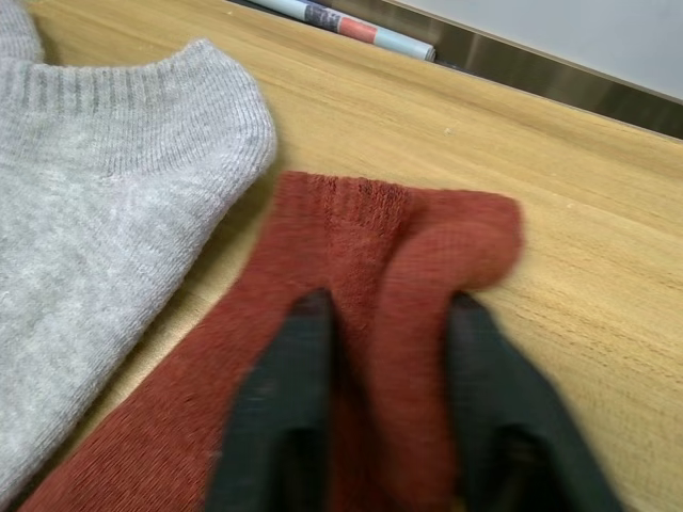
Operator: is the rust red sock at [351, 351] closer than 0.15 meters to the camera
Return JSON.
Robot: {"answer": true}
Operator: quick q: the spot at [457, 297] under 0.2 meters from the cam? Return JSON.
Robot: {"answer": true}
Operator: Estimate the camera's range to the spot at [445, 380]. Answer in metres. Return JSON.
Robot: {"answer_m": 0.079}
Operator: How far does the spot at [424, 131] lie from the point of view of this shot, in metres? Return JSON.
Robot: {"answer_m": 0.140}
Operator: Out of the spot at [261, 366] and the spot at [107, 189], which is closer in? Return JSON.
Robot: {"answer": "spot at [261, 366]"}
